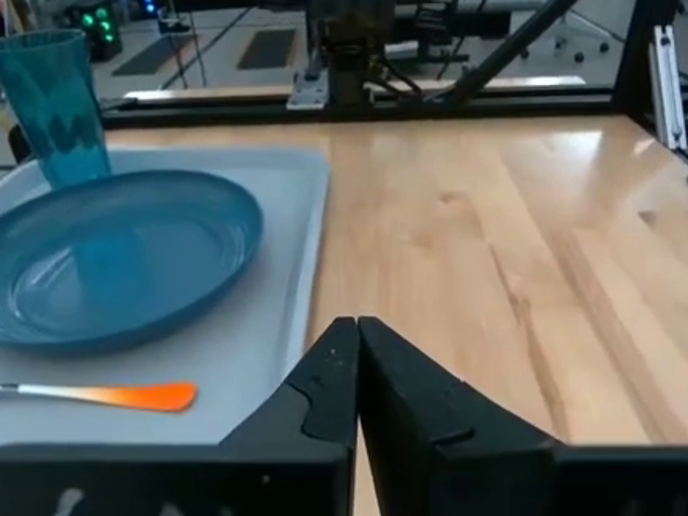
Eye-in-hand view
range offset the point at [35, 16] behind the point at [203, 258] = 3417 mm
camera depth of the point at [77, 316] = 364 mm
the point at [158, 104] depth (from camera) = 739 mm
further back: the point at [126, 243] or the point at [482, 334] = The point at [126, 243]
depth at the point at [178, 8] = 998 mm
